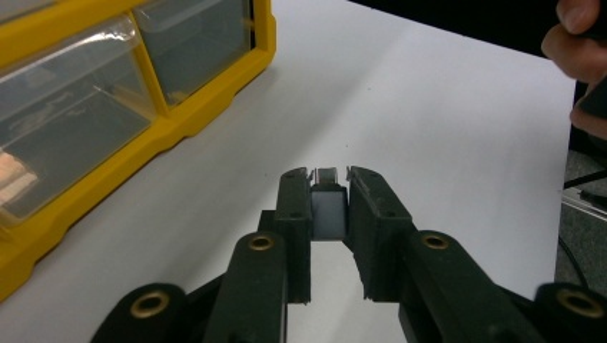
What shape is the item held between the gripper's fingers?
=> It is a small rectangular block with a narrower piece at its far end.
Which is at a greater distance from the camera, the spot at (314, 55) or the spot at (236, 127)? Reply in plain English.
=> The spot at (314, 55).
Quick one: depth of the small pale block at pixel (328, 215)? Reply in plain English.
=> It's about 4 in away.
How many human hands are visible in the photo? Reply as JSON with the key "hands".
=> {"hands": 1}
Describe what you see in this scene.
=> A dark gripper holds a small greyish item over a plain white surface. To the left is a yellow-framed unit with clear, see-through compartments. Part of a person's hand and a dark object are visible at the upper right.
